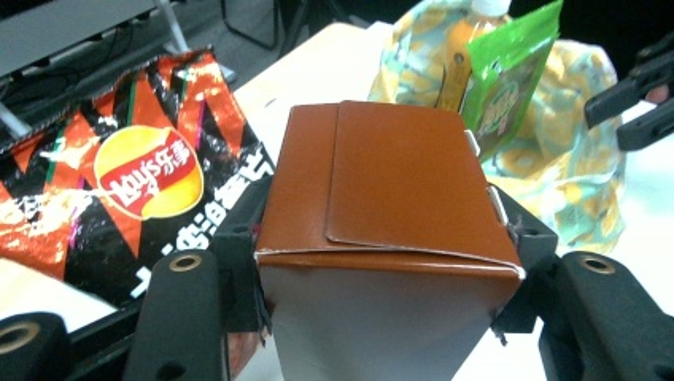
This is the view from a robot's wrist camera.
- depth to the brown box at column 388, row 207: 7.6 centimetres
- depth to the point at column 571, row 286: 6.6 centimetres
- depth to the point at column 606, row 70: 34.2 centimetres
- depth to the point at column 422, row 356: 8.9 centimetres
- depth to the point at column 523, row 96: 33.8 centimetres
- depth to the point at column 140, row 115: 19.7 centimetres
